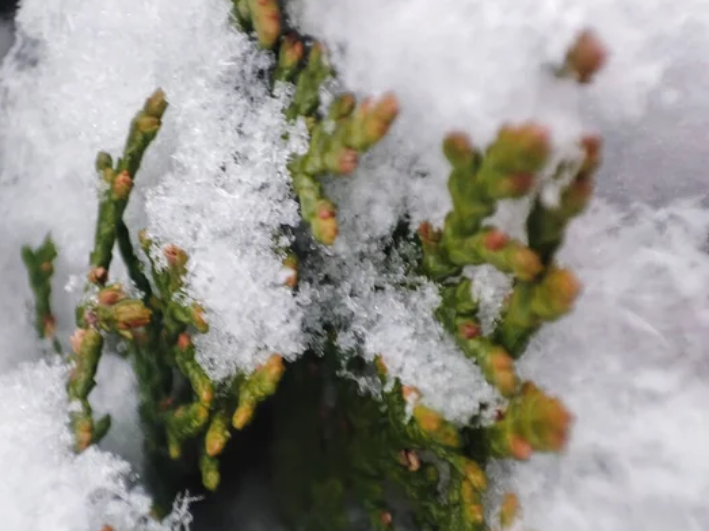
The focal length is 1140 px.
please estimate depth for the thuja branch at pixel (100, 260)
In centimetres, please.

9.3 cm

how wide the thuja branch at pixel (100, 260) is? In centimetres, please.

0.6 cm

